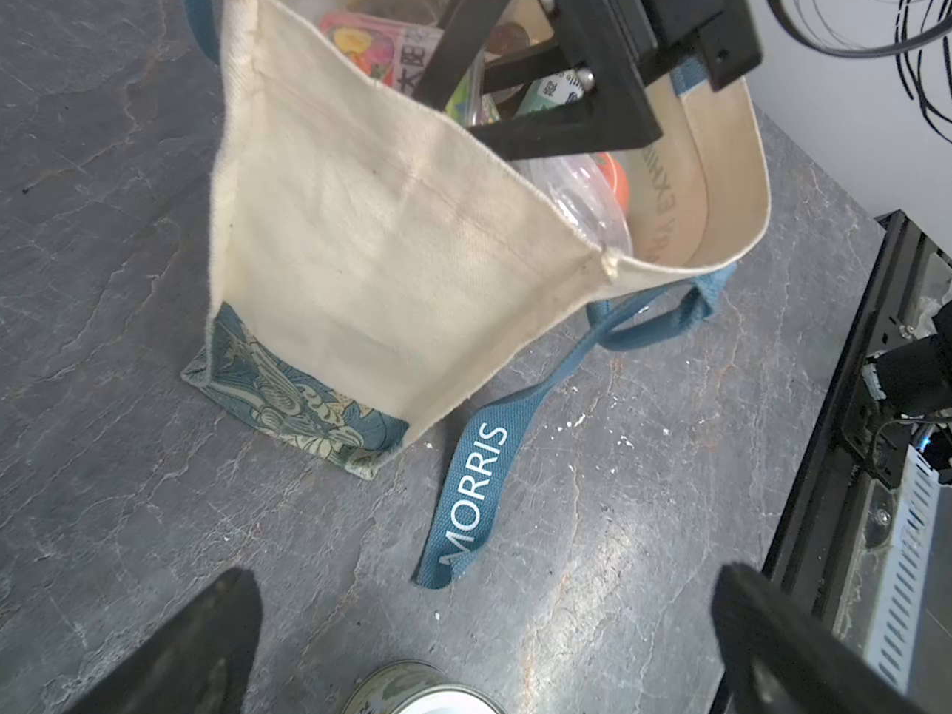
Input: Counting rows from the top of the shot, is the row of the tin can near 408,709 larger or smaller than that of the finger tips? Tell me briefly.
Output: The row number is larger for the tin can near 408,709.
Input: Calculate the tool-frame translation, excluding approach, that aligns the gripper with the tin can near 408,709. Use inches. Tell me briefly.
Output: Shift 1.2 inches to the left and 5.6 inches down.
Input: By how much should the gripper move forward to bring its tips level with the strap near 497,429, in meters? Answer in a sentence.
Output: The axial distance from the jaws to the strap near 497,429 is 0.192 meters.
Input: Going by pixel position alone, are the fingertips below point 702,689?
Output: No.
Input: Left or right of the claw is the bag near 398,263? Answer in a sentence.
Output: Relative to my fingers, the bag near 398,263 is on my left.
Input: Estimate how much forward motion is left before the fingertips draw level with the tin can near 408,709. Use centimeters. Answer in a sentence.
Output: The forward distance from the fingertips along the approach axis to the tin can near 408,709 is 5.0 centimeters.
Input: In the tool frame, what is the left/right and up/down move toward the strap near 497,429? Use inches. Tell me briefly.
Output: You'd move 0.3 inches to the right and 4.8 inches down.
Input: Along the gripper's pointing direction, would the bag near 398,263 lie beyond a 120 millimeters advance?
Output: No
